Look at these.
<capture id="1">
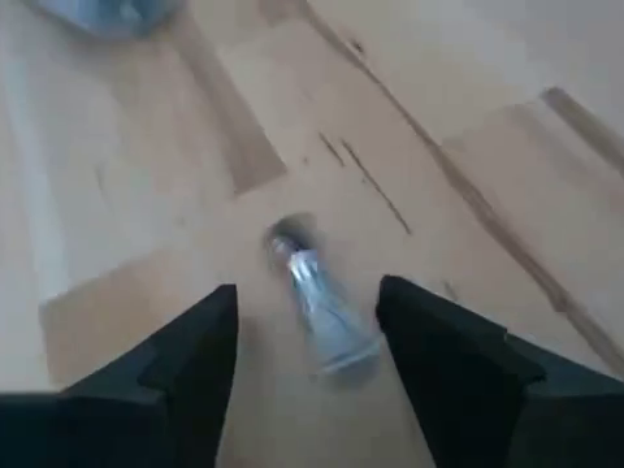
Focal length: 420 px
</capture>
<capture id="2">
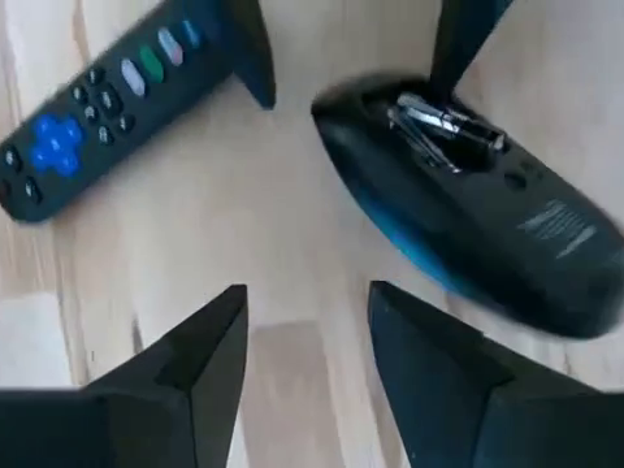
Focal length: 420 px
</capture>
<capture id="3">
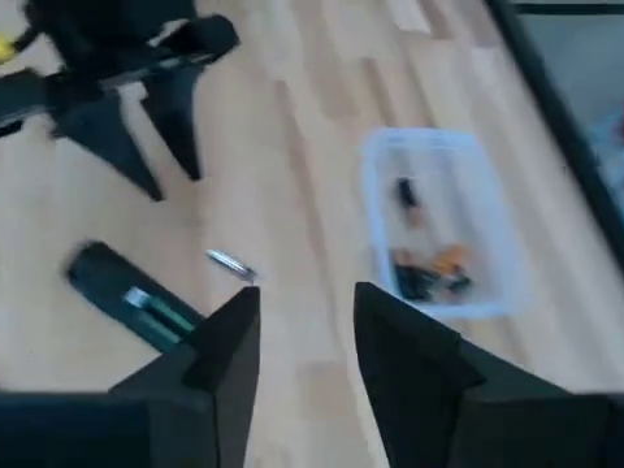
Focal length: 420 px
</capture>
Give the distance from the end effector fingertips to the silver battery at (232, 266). The gap is 26.4 centimeters.
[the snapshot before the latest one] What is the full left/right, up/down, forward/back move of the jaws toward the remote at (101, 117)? Travel 8.5 centimeters left, 3.9 centimeters up and 9.0 centimeters forward.
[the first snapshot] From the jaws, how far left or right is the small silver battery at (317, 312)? It comes to 0.1 centimeters right.
